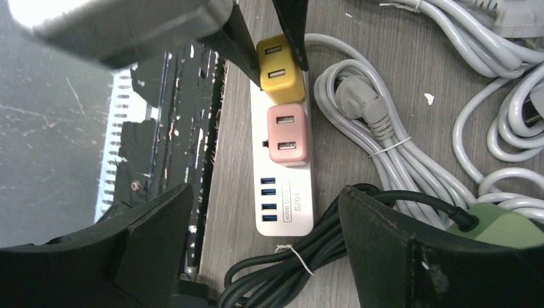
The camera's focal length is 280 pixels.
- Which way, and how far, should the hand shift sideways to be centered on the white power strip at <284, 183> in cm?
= right by 1.6
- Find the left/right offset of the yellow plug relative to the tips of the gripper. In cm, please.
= right by 1.3
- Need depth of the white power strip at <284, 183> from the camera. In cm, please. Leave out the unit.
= 23.1
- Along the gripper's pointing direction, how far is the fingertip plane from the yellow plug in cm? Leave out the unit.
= 8.3
